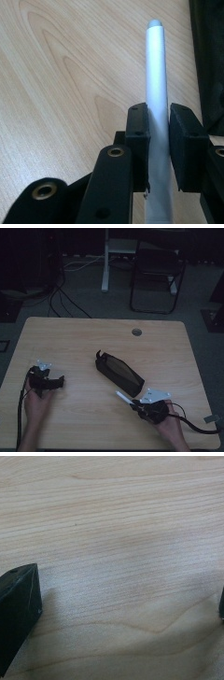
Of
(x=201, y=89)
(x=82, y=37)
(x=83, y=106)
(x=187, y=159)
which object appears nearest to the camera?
(x=187, y=159)

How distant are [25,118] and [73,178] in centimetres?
6.8

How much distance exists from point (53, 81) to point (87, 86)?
0.032 m

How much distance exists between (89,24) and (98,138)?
0.138 metres

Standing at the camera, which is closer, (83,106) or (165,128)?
(165,128)

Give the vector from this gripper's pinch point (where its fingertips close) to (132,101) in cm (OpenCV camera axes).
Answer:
(-0.5, -1.6, 6.5)

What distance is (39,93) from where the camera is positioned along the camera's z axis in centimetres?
18.9

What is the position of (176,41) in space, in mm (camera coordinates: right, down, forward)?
(69, -75, 207)

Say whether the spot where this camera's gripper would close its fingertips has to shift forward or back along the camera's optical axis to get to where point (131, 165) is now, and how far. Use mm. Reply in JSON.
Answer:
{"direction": "back", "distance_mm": 43}

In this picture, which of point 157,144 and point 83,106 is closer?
point 157,144

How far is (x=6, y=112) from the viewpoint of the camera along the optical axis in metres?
0.182

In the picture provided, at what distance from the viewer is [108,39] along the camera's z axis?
21.6cm

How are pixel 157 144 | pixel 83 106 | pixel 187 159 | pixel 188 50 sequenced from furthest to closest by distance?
pixel 188 50 > pixel 83 106 > pixel 157 144 > pixel 187 159

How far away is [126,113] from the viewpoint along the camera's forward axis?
0.170m

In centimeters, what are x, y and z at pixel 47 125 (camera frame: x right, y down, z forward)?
(-5.2, 1.1, 17.2)

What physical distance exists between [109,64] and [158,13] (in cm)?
9.4

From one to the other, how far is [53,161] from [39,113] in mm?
45

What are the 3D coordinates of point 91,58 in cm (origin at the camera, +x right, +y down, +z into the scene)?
(-1.9, -5.3, 20.5)

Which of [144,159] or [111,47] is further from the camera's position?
[111,47]

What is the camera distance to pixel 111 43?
21.3 centimetres

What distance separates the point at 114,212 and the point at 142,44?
0.189 meters

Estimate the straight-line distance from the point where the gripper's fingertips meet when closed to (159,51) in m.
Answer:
0.045

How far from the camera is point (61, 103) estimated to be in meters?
0.182

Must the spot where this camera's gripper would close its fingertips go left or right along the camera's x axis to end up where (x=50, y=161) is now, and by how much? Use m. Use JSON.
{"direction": "left", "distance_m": 0.068}

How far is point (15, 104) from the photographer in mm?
186

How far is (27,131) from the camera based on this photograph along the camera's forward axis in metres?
0.172

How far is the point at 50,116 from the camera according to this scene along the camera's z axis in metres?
0.176
